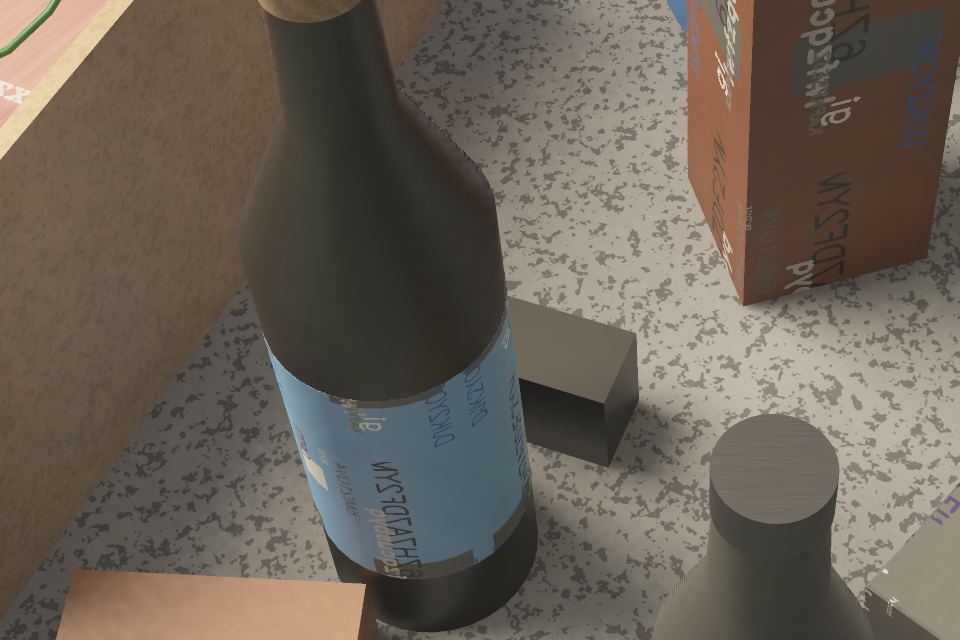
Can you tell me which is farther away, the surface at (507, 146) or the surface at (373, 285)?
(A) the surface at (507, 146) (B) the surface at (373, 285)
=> (A)
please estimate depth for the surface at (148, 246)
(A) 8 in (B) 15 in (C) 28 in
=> (C)
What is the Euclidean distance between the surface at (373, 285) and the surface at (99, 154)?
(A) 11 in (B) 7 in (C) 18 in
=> (B)
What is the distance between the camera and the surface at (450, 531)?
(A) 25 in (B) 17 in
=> (A)
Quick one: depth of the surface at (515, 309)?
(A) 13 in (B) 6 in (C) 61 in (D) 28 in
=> (D)
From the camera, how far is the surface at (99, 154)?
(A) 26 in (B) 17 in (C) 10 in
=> (A)
